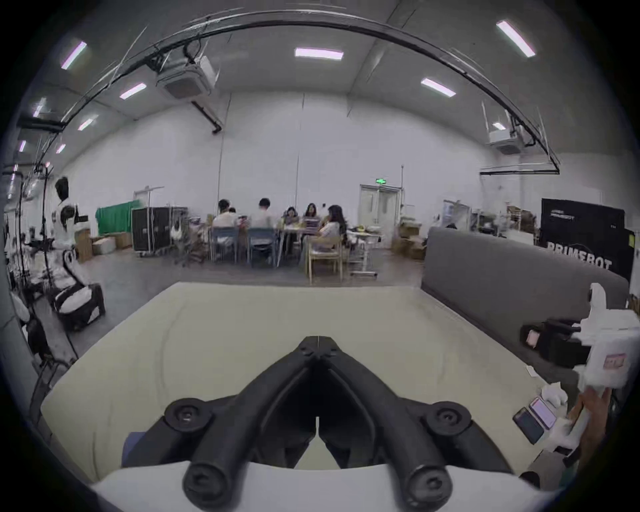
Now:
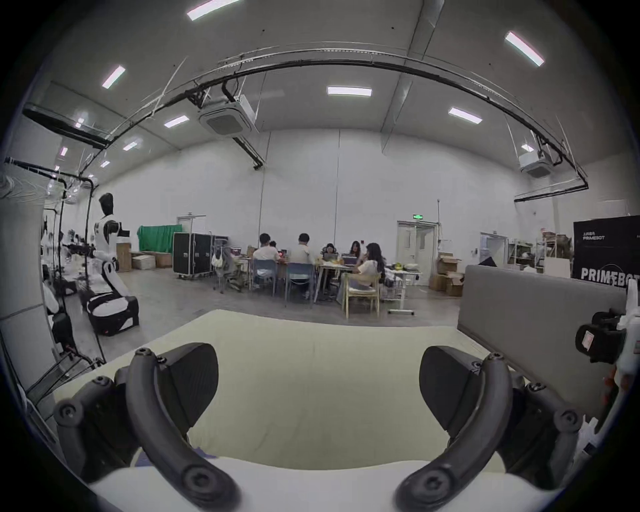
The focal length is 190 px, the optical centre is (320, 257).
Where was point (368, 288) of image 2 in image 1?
[330, 250]
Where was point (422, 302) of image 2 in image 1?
[385, 264]
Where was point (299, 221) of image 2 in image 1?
[259, 186]
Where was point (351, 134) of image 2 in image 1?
[316, 97]
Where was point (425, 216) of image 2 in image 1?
[388, 180]
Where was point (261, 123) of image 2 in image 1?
[222, 84]
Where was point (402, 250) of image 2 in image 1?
[365, 213]
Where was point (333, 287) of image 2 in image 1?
[295, 251]
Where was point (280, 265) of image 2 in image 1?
[240, 231]
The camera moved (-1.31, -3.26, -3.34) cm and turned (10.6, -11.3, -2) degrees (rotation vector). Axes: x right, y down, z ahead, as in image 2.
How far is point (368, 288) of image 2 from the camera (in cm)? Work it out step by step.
Match in image 1: (330, 250)
Lens distortion: small
Corrected for the turn = (330, 250) rotated by (-10.6, 11.3, 2) degrees = (369, 287)
Parallax in x = 369 − 368 = 1 px, too small to triangulate
Depth ≈ 304.3 cm
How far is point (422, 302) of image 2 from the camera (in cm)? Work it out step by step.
Match in image 1: (385, 264)
Lens distortion: too large to triangulate
Depth ≈ 401.3 cm
